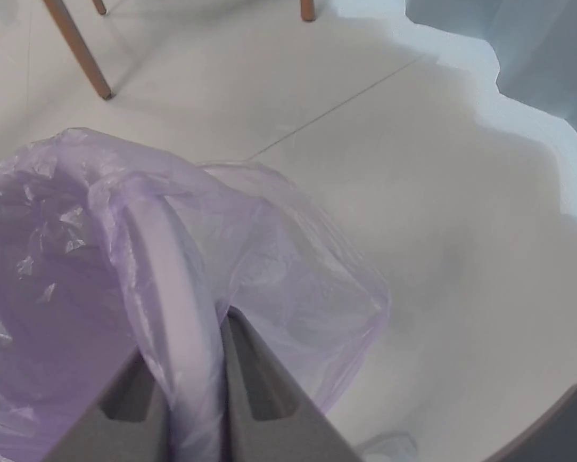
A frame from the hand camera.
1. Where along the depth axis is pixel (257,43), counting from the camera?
44.1 centimeters.
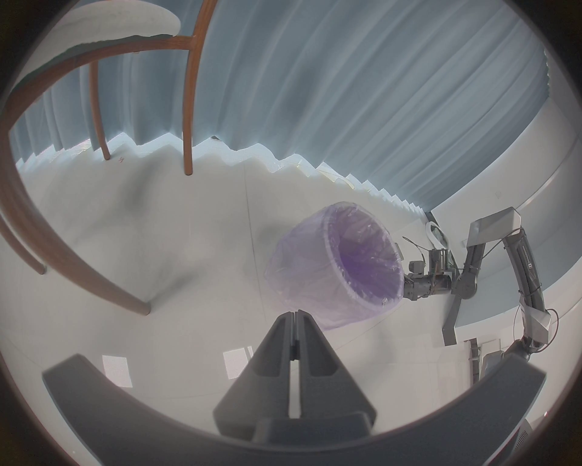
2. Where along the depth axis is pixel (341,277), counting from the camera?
22.2 centimeters.
